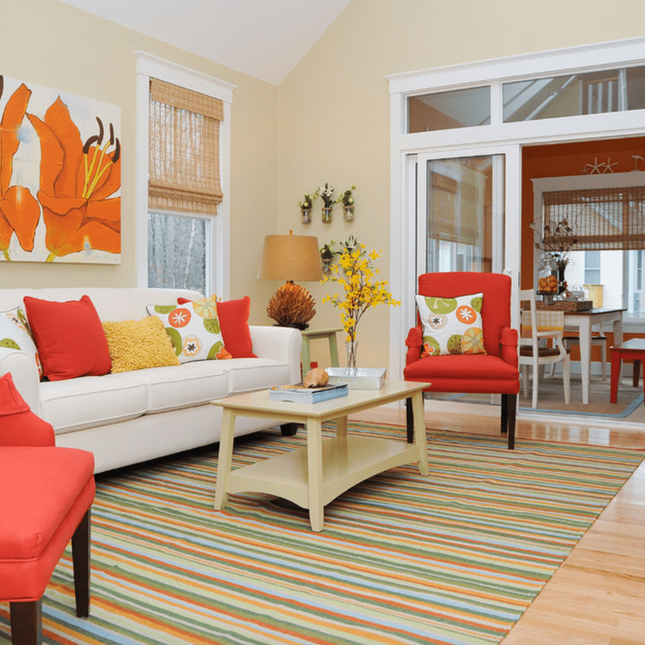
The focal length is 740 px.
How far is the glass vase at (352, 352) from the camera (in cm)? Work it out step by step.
Edge pixels: (351, 341), (353, 367)
True size: about 12.4 cm
Size in pixels = sqrt((353 - 351)^2 + (367 - 341)^2) = 26 px
Depth = focal length * true size / size in pixels = 740 * 12.4 / 26 = 352.9 cm
